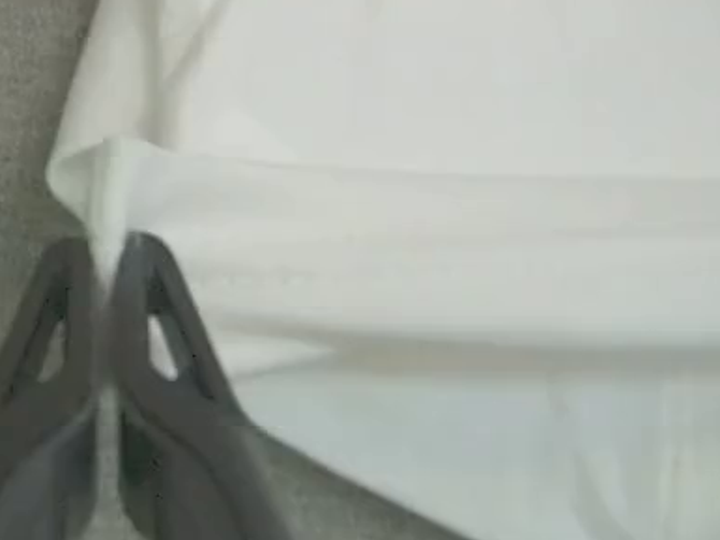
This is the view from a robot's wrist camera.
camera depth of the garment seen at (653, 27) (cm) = 22
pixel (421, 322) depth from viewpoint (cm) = 15
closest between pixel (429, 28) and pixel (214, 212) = pixel (214, 212)
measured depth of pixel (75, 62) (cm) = 15
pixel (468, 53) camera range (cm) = 19
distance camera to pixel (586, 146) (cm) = 20
